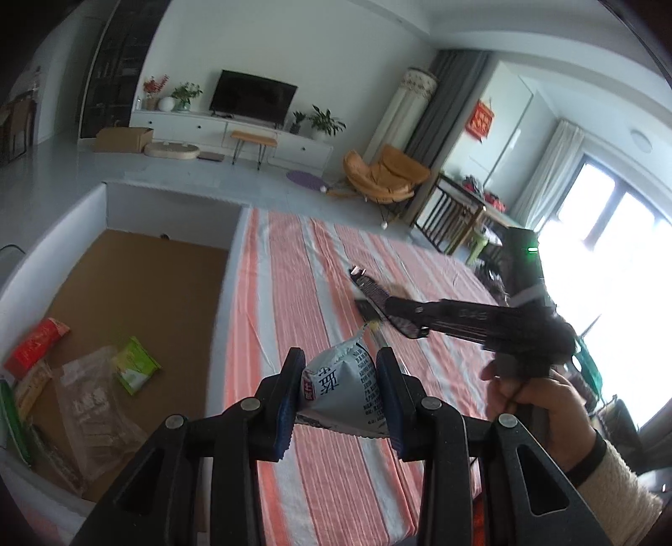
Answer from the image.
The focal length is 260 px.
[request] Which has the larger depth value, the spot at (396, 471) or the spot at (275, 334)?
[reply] The spot at (275, 334)
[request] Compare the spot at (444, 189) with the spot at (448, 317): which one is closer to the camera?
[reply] The spot at (448, 317)
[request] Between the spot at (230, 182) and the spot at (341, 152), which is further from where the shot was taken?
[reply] The spot at (341, 152)
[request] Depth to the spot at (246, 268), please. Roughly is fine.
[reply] 44 cm
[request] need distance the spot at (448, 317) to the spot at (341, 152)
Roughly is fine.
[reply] 296 cm
